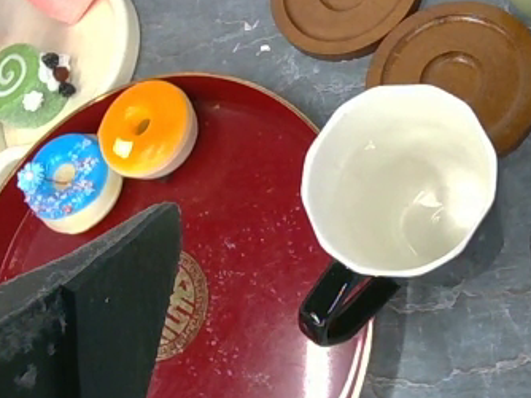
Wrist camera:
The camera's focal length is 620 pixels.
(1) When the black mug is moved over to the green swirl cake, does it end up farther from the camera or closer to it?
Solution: Farther.
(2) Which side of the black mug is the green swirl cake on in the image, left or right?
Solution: Left.
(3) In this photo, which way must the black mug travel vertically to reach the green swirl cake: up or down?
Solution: Up.
